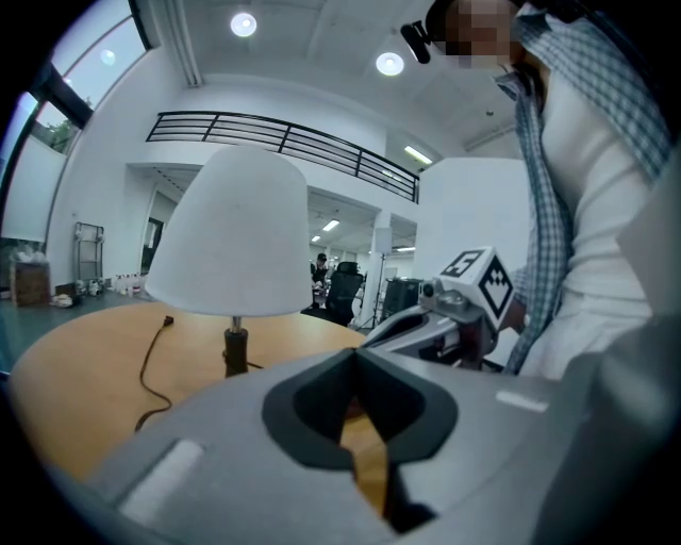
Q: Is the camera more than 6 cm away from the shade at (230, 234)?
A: Yes
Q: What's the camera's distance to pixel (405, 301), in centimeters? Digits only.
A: 222.6
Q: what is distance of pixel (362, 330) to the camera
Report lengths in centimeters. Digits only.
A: 245.6
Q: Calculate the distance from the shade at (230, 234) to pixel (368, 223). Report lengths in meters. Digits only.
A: 4.089
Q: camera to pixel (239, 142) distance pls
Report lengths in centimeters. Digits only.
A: 201.4
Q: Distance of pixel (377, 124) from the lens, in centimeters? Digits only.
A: 287.1
